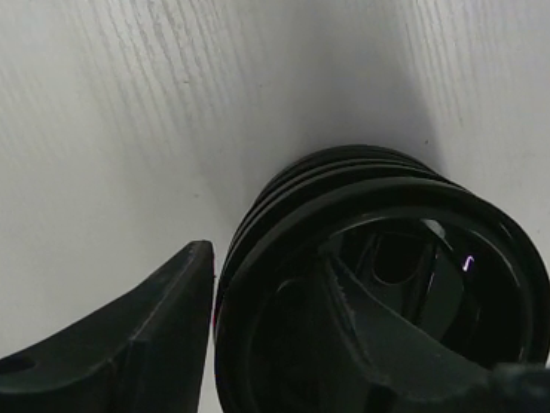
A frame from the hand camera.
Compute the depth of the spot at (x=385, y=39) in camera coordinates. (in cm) Roughly 20.6 centimeters.
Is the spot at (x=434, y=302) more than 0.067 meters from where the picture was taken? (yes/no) Yes.
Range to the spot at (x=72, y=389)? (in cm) Somewhere near 6.1 centimeters.
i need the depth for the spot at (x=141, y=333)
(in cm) It's roughly 8.8 centimeters from the lens.
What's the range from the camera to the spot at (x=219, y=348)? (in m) 0.146 meters, roughly.
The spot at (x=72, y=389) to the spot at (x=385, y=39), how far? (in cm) About 17.6 centimeters.
